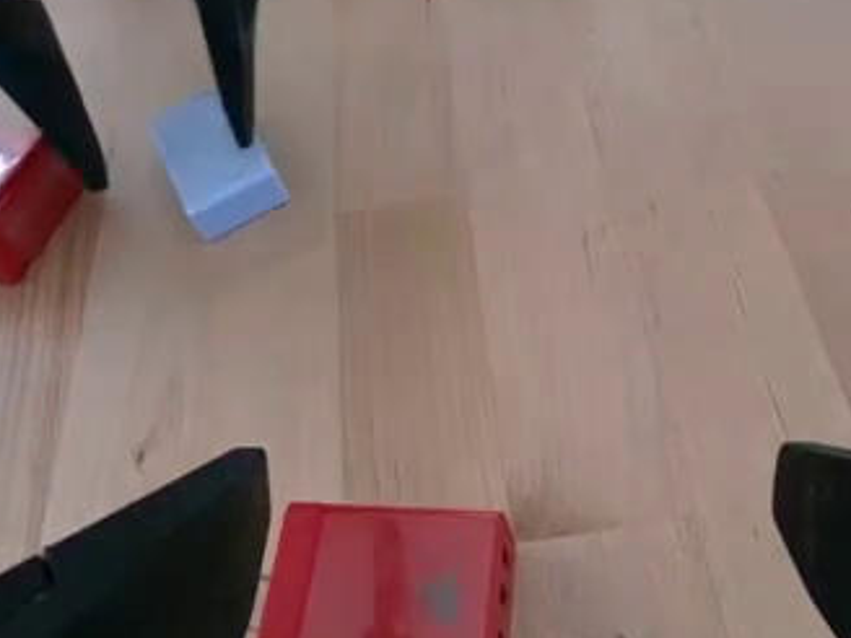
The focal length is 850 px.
<question>Camera-to-blue block at pixel 224,175 range?</question>
<answer>About 11.9 inches</answer>
<question>Robot, how far forward along the gripper's axis is the red plug-like block at pixel 385,615 from your fingertips?</question>
<answer>About 2.4 inches</answer>
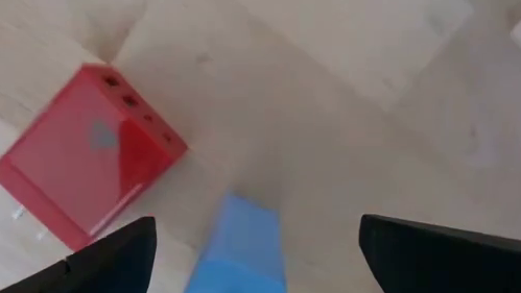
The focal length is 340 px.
<question>Camera-to-red plug block at pixel 98,145 range?</question>
<answer>About 4.6 inches</answer>
